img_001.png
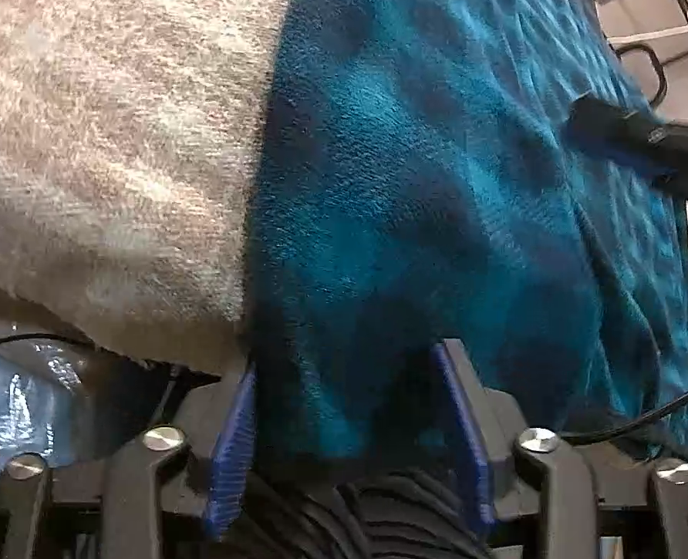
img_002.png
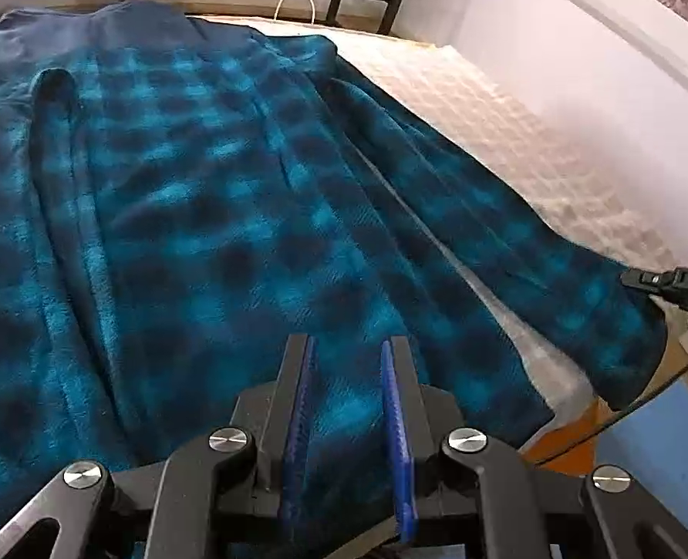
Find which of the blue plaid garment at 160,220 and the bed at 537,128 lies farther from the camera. the bed
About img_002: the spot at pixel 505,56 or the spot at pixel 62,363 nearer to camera the spot at pixel 62,363
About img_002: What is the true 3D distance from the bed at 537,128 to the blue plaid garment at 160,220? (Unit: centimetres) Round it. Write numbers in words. sixty-two centimetres
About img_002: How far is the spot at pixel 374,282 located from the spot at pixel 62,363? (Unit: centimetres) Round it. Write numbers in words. twenty-one centimetres
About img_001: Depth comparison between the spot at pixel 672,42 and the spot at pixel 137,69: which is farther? the spot at pixel 672,42
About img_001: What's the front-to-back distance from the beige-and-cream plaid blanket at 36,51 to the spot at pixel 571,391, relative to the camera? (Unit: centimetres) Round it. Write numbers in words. nine centimetres
